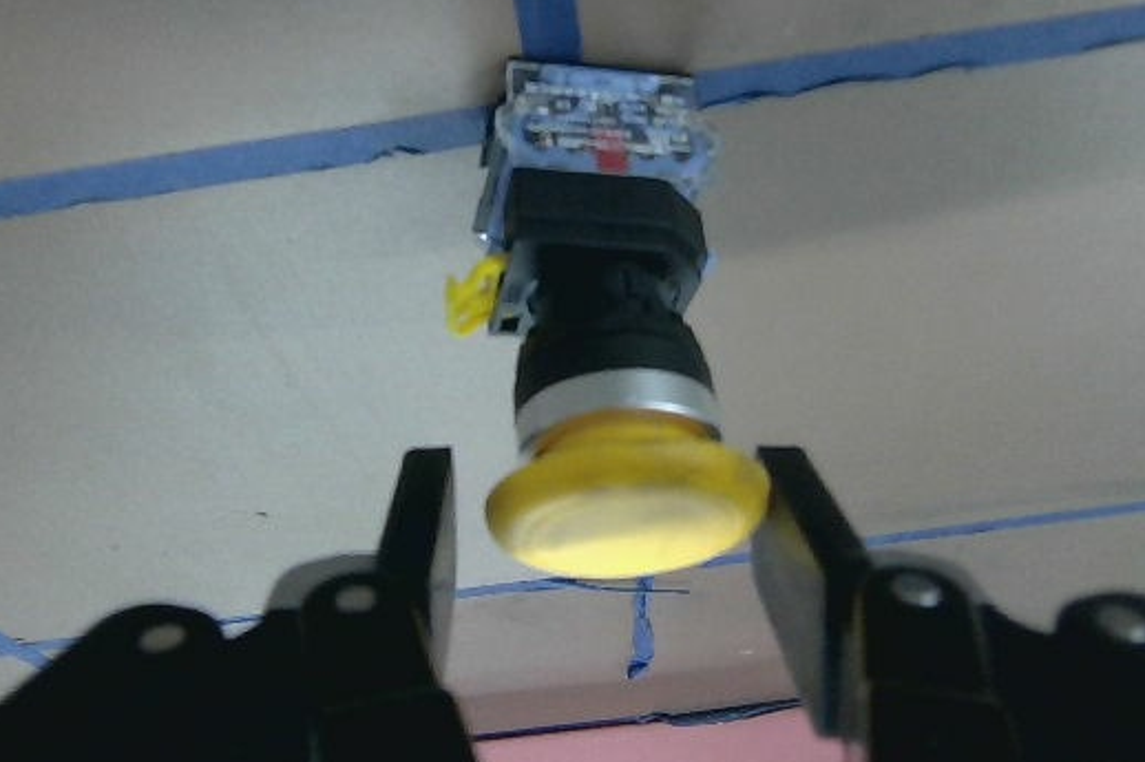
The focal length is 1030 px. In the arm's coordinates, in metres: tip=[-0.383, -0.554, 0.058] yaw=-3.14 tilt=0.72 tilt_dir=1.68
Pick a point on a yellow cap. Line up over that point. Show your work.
Yellow cap: at (626, 509)
Where the gripper would land: (562, 182)
Error right in the image ≈ 0.000 m
Error up in the image ≈ 0.026 m (measured in the arm's xy plane; from this camera angle, the point appears below the landing spot)
Image right, in the arm's axes = (cos(yaw), sin(yaw)) = (cos(-3.14), sin(-3.14)) = (-1.000, -0.002)
Image up, in the arm's axes = (-sin(yaw), cos(yaw)) = (0.002, -1.000)
Move = error right × image right + error up × image up = 0.000 × (-1.000, -0.002) + 0.026 × (0.002, -1.000) = (0.000, -0.026) m
New position = tip + move = (-0.383, -0.554) + (0.000, -0.026) = (-0.383, -0.580) m
Length of the move = √(0.000² + (-0.026)²) = 0.026 m
Lined up to begin with (within 0.02 m)? 0.026 ≥ 0.02, so no
